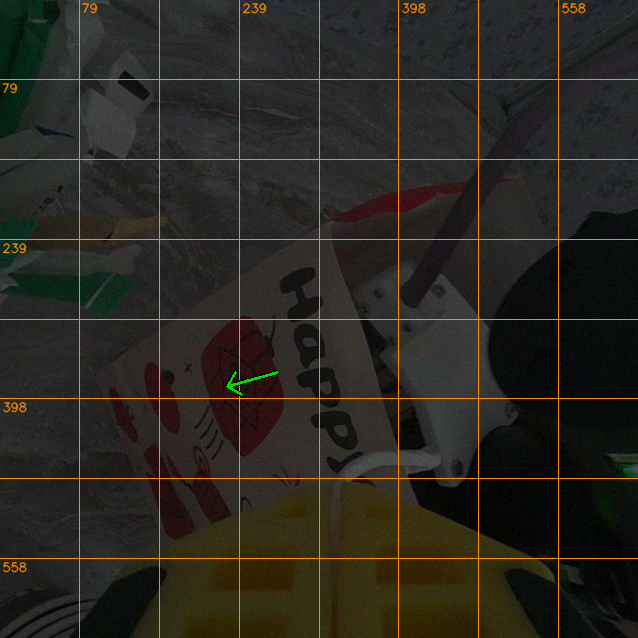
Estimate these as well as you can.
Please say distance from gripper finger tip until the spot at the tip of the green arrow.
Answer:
0.115 m
